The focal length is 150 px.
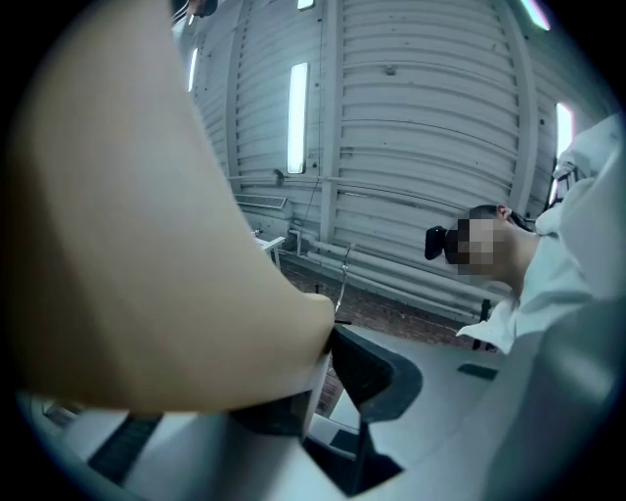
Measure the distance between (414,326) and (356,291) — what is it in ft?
2.325

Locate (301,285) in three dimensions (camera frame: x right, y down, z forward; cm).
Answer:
(-14.5, 38.8, 169.7)

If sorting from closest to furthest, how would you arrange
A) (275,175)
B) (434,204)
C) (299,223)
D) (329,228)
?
(434,204)
(275,175)
(329,228)
(299,223)

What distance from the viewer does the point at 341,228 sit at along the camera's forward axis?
6.138 ft

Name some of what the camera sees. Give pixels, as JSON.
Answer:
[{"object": "beige mass", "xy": [147, 225]}]

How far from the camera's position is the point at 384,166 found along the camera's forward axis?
4.251ft

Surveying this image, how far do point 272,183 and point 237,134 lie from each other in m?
1.250

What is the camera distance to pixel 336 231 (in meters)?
1.926

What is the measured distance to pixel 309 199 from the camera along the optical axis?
76.14 inches

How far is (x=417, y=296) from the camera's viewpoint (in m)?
1.271

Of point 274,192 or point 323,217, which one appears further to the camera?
point 274,192

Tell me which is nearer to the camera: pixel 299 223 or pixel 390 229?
pixel 390 229

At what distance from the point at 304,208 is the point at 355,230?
77.6cm

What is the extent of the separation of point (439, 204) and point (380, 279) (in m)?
0.962

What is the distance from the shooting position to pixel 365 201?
1.567 metres

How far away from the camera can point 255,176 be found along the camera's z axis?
7.316 feet

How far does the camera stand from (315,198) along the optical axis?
6.177 ft

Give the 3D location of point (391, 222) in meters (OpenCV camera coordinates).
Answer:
(0.858, -0.327, 1.509)
